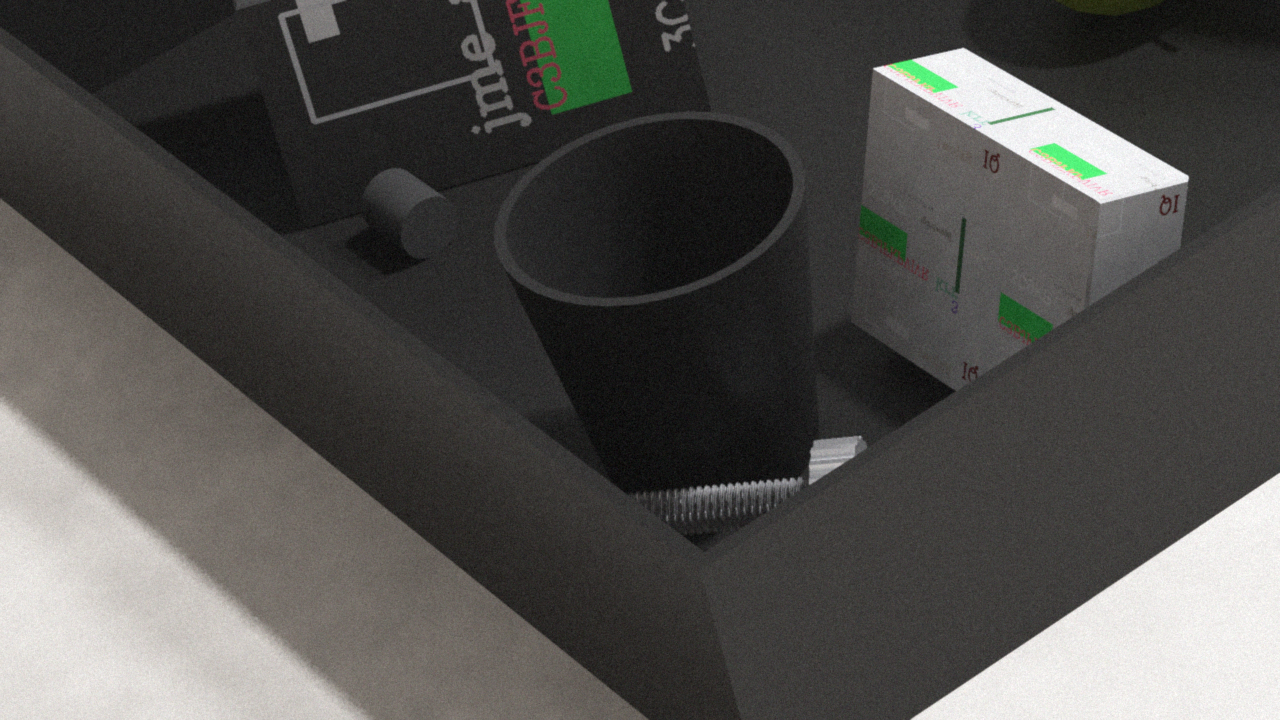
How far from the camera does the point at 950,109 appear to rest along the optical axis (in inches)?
44.33

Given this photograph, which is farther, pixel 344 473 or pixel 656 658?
pixel 344 473

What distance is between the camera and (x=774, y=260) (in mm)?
1098

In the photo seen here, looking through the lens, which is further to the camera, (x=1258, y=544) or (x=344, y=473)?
(x=344, y=473)

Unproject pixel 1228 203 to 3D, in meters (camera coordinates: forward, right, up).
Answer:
(1.198, 0.152, 0.040)

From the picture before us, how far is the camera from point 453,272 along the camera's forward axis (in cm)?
124.8

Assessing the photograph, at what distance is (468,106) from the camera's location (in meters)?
1.265

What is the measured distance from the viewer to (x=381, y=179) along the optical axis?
125.8cm

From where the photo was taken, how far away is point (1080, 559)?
3.561 ft

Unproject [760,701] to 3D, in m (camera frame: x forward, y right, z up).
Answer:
(1.042, 0.027, -0.077)

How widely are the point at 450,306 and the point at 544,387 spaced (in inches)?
1.97

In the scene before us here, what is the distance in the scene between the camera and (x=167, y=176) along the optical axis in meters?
1.188

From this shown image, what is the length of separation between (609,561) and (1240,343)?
0.519ft

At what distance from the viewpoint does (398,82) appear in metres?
1.257

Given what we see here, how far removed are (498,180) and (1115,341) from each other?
0.872 ft

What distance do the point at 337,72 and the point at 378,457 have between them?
136 mm

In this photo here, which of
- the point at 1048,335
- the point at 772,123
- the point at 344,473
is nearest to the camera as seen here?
the point at 1048,335
